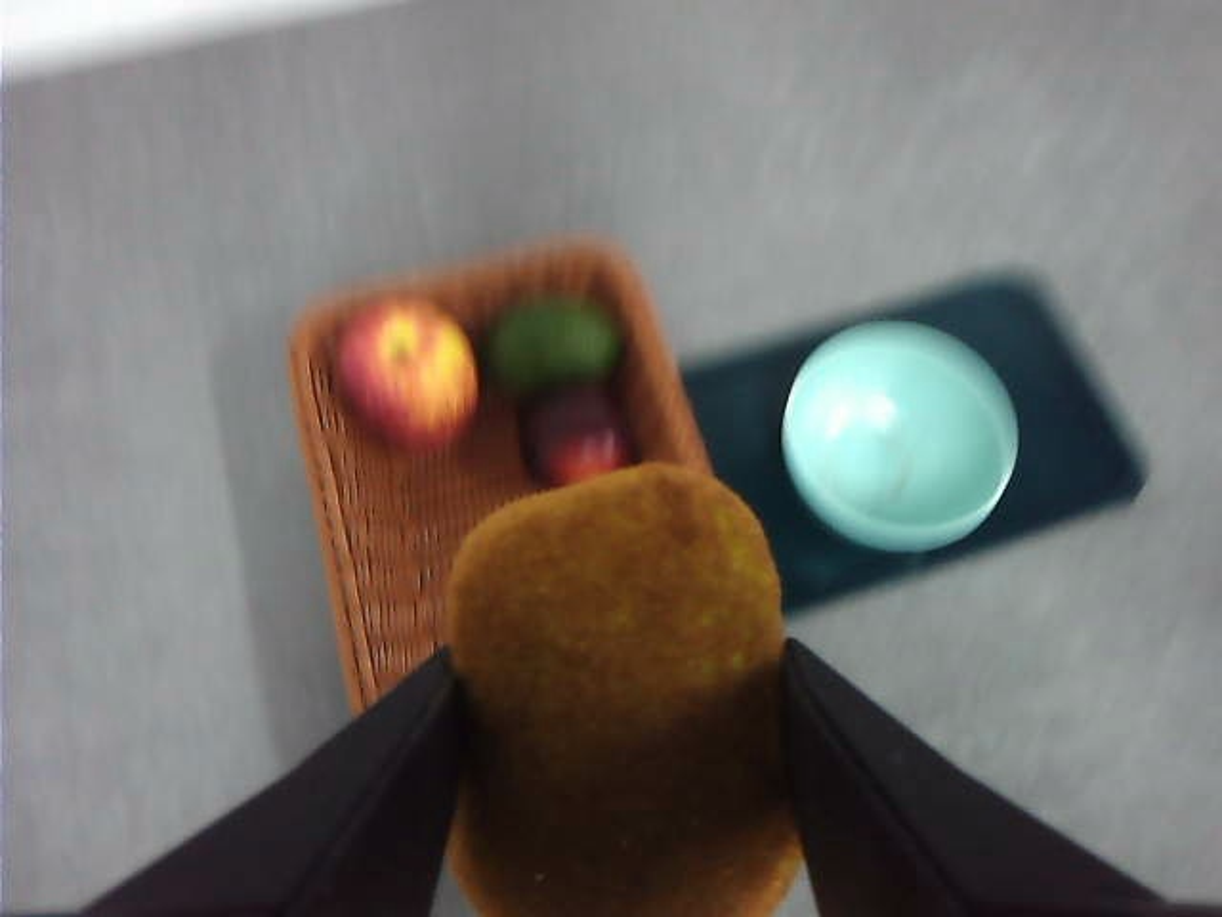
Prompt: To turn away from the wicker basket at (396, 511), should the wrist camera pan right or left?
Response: right

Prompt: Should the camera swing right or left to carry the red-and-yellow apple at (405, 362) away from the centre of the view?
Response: right

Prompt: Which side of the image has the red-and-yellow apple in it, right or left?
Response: left

